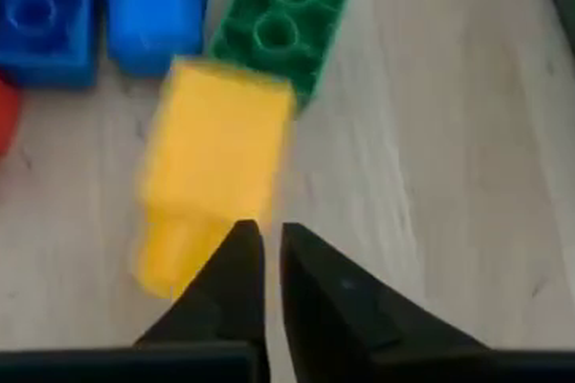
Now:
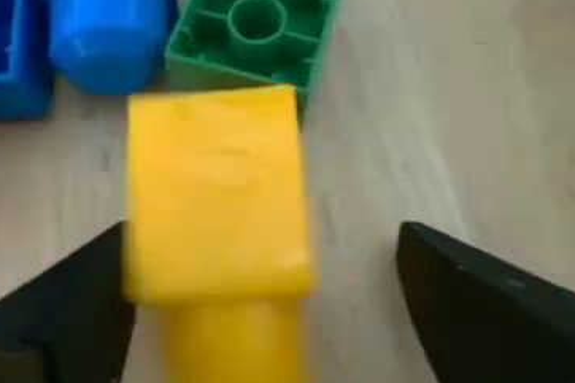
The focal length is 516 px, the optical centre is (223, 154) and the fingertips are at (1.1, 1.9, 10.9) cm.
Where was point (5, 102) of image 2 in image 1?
[67, 77]
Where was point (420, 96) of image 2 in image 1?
[386, 105]
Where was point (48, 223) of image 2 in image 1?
[93, 174]
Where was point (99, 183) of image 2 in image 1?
[134, 145]
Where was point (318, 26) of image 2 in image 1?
[321, 45]
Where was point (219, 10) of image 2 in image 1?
[247, 21]
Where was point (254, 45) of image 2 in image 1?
[271, 53]
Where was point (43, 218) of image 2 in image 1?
[89, 170]
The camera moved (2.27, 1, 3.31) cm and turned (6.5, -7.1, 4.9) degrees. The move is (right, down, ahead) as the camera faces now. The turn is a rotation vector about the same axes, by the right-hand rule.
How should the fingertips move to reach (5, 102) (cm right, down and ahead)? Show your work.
Same point in image 1: (67, 77)
Lens distortion: small
Corrected for the turn = (67, 77) rotated by (-6.5, 7.1, -4.9) degrees = (132, 148)
Shift in x = 132 - 5 = 127 px
Pixels from centre = 132 - 223 = -91 px
Depth = (focal length · move right - pixels from centre · move ahead) / shift = (516 · 2.27 - (-91) · 3.31) / 127 = (1171.32 - (-301.21)) / 127 = 1472.53 / 127 = 11.6 cm
Right of the camera = (x - centre x) · depth / focal length = (5 - 223) · 11.6 / 516 = -4.9 cm
Down from the camera = (y - centre y) · depth / focal length = (102 - 154) · 11.6 / 516 = -1.2 cm
From the fingertips = (right, down, depth) - fingertips = (-4.9, -1.2, 11.6) - (1.1, 1.9, 10.9) = (-6.0, -3.1, 0.7) cm
Between the fingers? no
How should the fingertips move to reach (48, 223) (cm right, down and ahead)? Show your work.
Same point in image 1: (93, 174)
Lens distortion: small
Corrected for the turn = (93, 174) rotated by (-6.5, 7.1, -4.9) degrees = (163, 240)
Shift in x = 163 - 48 = 115 px
Pixels from centre = 163 - 223 = -60 px
Depth = (focal length · move right - pixels from centre · move ahead) / shift = (516 · 2.27 - (-60) · 3.31) / 115 = (1171.32 - (-198.6)) / 115 = 1369.92 / 115 = 11.9 cm
Right of the camera = (x - centre x) · depth / focal length = (48 - 223) · 11.9 / 516 = -4.0 cm
Down from the camera = (y - centre y) · depth / focal length = (223 - 154) · 11.9 / 516 = 1.6 cm
From the fingertips = (right, down, depth) - fingertips = (-4.0, 1.6, 11.9) - (1.1, 1.9, 10.9) = (-5.1, -0.3, 1.0) cm
Between the fingers? no
